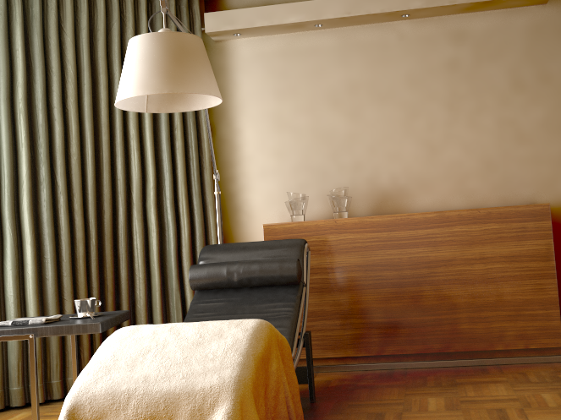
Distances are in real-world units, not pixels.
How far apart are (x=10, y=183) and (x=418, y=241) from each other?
2298 mm

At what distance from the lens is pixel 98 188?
448cm

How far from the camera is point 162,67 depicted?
2977mm

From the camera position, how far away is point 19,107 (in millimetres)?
4149

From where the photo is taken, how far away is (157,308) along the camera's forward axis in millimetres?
4570

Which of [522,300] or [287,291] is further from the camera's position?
[522,300]

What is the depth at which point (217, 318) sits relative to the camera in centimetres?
365

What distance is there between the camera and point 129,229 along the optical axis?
4.60 metres

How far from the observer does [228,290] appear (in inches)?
151

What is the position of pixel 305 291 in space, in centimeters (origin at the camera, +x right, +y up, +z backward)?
(13, -43, -390)

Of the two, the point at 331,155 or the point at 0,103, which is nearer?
the point at 0,103

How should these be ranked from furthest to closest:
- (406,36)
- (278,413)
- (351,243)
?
(406,36) → (351,243) → (278,413)

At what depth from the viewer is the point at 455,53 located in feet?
15.6

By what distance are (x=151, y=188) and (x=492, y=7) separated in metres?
2.41

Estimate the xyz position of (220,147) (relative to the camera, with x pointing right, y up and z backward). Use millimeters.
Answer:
(-403, 422, -5032)

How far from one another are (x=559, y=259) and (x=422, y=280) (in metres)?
0.96

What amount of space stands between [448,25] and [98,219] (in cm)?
252

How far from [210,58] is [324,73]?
31.2 inches

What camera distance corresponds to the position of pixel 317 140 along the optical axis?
4.91 m

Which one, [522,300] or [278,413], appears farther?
[522,300]

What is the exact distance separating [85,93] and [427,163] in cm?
216

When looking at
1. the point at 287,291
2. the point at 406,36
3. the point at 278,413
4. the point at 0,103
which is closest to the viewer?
the point at 278,413

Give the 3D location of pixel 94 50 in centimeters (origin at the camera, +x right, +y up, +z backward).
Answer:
(-111, 96, -447)
